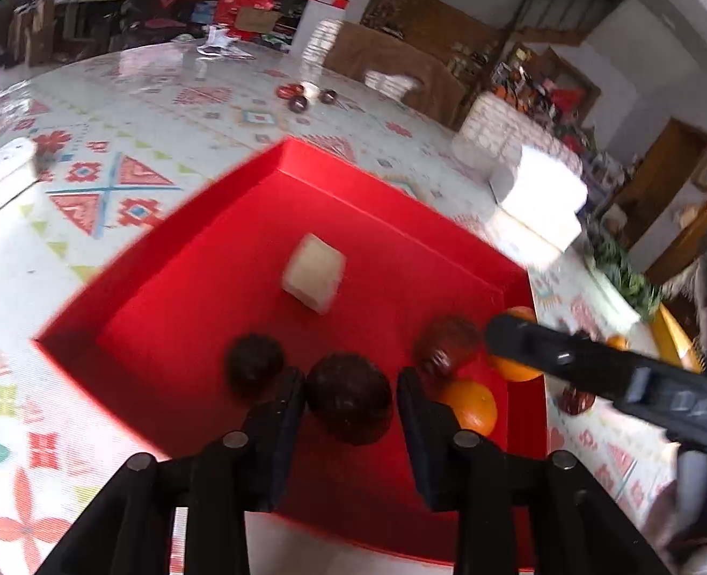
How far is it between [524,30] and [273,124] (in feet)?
16.063

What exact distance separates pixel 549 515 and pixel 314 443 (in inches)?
4.17

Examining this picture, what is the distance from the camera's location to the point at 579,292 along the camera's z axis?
0.377 meters

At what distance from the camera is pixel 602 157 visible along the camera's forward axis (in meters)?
2.835

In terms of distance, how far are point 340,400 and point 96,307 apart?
0.113 metres

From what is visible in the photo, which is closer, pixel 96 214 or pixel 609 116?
pixel 96 214

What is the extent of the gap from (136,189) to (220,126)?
0.452ft

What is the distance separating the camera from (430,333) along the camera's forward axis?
17.8 centimetres

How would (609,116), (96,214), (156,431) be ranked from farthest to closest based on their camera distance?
(609,116), (96,214), (156,431)

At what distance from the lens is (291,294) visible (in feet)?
0.581

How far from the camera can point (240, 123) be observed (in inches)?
12.07

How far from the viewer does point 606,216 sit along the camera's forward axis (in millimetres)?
2930

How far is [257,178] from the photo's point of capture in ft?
0.762

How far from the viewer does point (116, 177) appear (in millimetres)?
192

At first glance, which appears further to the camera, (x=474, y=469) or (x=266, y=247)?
(x=266, y=247)

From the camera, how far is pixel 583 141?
215.6 centimetres

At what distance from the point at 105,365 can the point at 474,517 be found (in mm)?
150

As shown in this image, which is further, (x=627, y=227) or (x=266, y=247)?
(x=627, y=227)

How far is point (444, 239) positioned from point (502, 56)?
315.5 centimetres

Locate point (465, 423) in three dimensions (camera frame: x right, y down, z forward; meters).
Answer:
(0.055, 0.067, 0.146)

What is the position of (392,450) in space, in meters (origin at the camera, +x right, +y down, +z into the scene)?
(0.019, 0.079, 0.146)

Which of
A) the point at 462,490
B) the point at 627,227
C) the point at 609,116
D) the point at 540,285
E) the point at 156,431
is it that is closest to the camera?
the point at 462,490

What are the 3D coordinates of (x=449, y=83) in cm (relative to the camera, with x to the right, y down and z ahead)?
(26.7, -56.9, 76.8)
